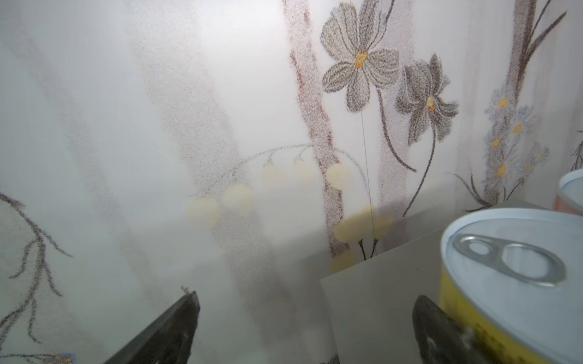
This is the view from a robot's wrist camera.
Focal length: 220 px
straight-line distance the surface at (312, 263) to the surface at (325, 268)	21 millimeters.
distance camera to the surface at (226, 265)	259 millimeters.
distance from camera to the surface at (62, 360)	242 millimeters.
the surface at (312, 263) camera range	288 millimeters.
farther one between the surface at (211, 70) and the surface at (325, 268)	The surface at (325, 268).
